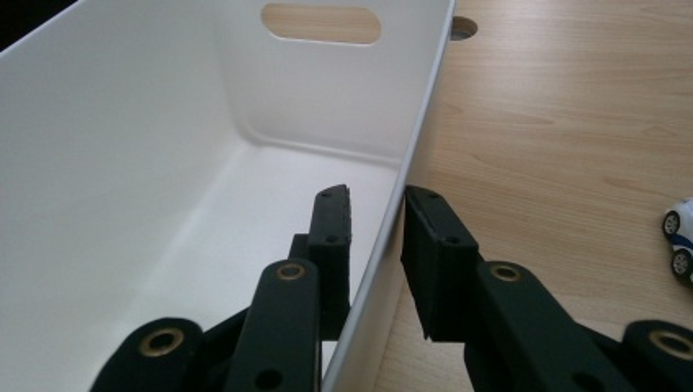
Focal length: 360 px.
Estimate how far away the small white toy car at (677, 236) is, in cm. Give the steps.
True size ≈ 4.6 cm
Opposite edges: (677, 203), (677, 276)
Apparent size = 276 − 203 = 73 px
Distance from the camera = focal length × true size ÷ apparent size = 360 × 4.6 ÷ 73 = 22.7 cm
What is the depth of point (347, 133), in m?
0.278
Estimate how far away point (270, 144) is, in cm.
30.4
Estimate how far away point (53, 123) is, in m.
0.172
